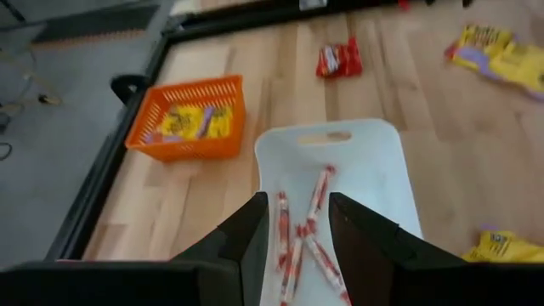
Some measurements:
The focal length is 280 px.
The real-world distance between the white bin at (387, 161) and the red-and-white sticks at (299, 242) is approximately 12 cm.
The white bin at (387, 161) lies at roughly 28 cm from the camera.
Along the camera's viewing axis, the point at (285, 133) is 29 cm out.
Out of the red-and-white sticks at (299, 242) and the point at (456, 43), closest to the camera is the red-and-white sticks at (299, 242).
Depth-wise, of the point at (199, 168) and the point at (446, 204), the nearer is the point at (446, 204).
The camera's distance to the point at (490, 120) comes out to 33 cm.
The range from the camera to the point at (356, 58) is 41 cm.
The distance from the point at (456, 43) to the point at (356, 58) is 14 cm.
